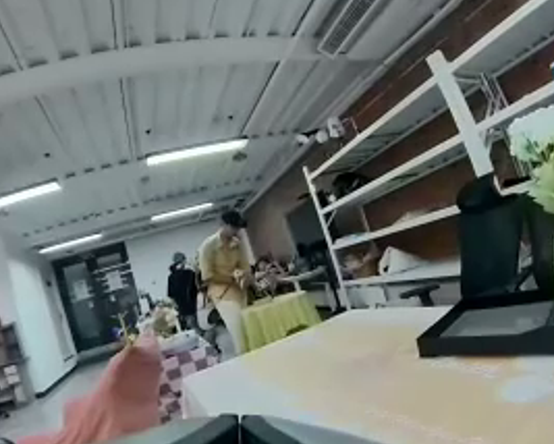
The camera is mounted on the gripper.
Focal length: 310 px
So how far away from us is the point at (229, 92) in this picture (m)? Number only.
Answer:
3.26
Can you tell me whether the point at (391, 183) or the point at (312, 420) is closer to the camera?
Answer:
point at (312, 420)
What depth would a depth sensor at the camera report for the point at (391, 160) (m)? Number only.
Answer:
3.23
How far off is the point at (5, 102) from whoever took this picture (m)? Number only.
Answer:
1.72
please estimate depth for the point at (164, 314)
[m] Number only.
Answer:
1.83
